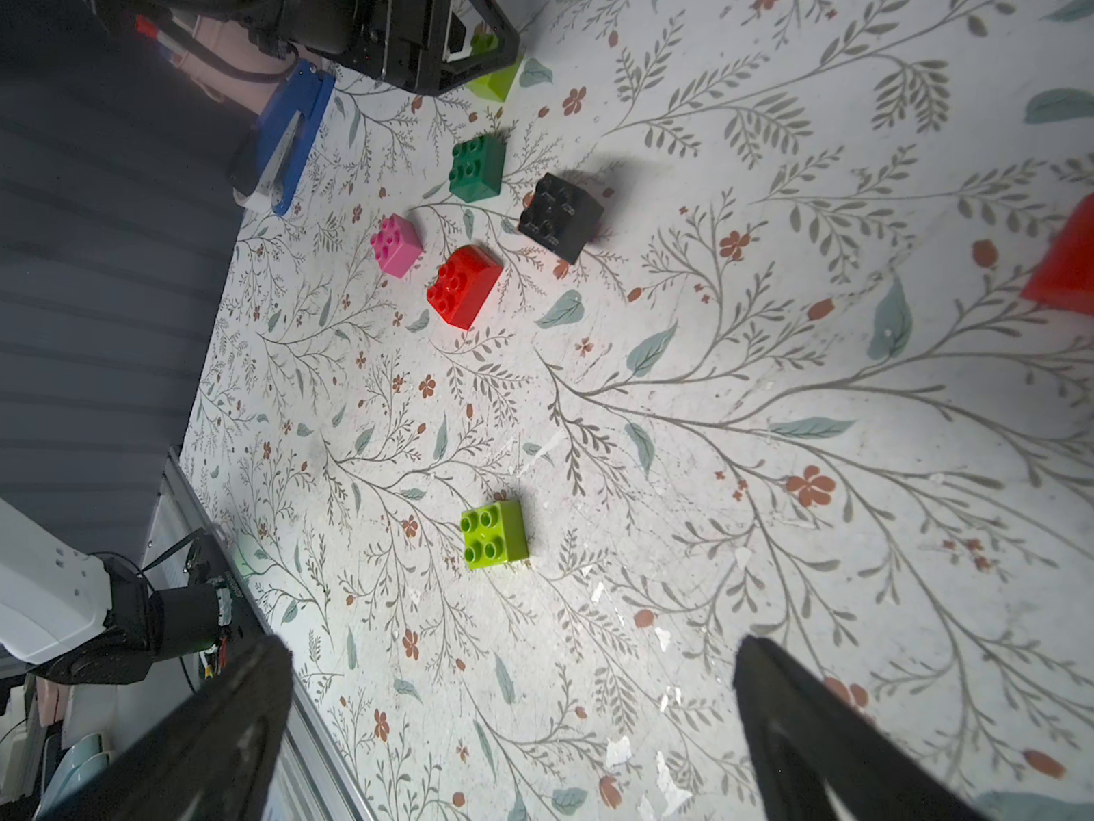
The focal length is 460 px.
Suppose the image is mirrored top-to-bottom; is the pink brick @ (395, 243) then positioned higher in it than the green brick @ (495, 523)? no
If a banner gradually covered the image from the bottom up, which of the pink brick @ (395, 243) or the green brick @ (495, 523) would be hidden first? the green brick
